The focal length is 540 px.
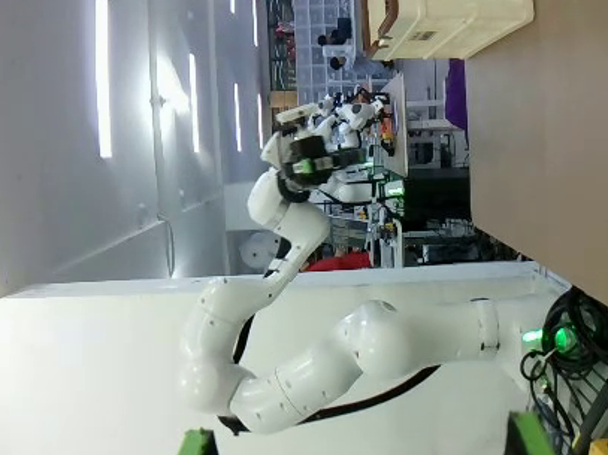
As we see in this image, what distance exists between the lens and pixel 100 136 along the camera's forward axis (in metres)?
2.884

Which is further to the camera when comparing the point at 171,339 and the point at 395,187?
the point at 395,187

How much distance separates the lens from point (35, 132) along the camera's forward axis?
2250 mm

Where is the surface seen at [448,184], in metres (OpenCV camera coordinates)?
(0.990, -0.304, 3.595)

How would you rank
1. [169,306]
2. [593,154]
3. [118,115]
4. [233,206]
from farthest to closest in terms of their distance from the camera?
1. [233,206]
2. [118,115]
3. [169,306]
4. [593,154]

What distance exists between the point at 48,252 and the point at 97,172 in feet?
2.183

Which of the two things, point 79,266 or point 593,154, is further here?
point 79,266

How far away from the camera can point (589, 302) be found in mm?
766

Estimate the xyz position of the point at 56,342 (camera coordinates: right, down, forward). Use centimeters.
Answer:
(-94.2, 42.2, 186.0)

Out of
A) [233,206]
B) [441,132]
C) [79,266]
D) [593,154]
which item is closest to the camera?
[593,154]

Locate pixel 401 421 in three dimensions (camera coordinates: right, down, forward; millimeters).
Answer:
(351, 702, 1843)

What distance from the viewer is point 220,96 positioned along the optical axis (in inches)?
198.68

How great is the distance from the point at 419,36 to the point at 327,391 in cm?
61.9

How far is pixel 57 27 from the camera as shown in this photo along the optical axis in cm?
241.9

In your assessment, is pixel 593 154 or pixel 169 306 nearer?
pixel 593 154

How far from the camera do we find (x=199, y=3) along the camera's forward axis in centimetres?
449.8

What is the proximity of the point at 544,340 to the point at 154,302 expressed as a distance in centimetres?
134.9

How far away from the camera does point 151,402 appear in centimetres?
186.0

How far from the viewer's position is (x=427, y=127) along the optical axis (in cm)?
425.0

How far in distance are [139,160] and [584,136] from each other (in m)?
3.147

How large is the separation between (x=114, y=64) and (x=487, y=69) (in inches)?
106.14

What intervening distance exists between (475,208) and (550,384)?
0.381m

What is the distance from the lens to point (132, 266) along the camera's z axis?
125.78 inches
